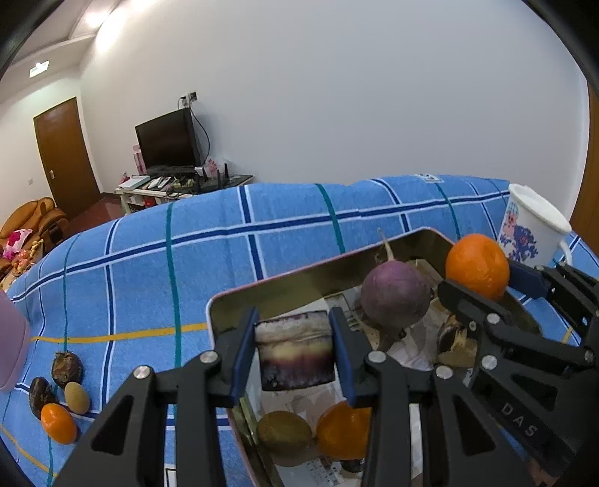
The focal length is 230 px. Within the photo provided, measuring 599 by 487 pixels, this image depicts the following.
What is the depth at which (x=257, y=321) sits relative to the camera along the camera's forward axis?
11.2 cm

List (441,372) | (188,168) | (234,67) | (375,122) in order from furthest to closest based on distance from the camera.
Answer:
(188,168)
(234,67)
(375,122)
(441,372)

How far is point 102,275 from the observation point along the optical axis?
6.91 inches

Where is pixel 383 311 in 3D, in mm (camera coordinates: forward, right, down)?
(137, 58, 35)

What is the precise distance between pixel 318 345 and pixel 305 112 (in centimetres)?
124.7

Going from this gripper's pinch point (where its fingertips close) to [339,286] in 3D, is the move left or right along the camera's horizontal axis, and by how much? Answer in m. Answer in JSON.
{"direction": "right", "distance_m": 0.038}

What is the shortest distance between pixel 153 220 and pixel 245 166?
1351 mm

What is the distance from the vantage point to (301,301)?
0.178 m

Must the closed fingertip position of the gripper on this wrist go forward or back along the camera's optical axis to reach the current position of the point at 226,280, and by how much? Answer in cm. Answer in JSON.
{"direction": "forward", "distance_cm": 5.8}

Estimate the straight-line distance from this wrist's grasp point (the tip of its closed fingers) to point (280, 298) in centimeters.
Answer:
3.4

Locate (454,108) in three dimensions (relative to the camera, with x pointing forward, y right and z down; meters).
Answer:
(0.681, 0.732, -0.671)

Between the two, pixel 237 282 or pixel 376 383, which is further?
pixel 237 282

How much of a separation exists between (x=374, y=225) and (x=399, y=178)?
8.7cm

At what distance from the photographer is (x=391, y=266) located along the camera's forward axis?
0.146 meters

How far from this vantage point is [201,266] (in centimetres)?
19.0

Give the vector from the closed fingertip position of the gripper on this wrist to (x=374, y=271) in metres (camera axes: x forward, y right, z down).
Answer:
(0.021, 0.056, -0.024)

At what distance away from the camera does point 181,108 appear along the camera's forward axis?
1.279 meters

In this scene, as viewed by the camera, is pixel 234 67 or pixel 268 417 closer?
pixel 268 417

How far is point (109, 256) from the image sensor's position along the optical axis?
0.181 meters

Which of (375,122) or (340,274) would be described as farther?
(375,122)

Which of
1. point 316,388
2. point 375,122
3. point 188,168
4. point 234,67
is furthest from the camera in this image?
point 188,168

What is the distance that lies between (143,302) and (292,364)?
16.3cm

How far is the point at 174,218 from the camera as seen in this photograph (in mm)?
202

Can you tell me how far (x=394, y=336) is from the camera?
14.9 centimetres

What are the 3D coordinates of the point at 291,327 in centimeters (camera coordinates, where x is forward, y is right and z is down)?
(9.3, -0.1, 3.0)

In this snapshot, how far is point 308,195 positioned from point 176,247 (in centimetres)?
13.5

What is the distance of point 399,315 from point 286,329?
82mm
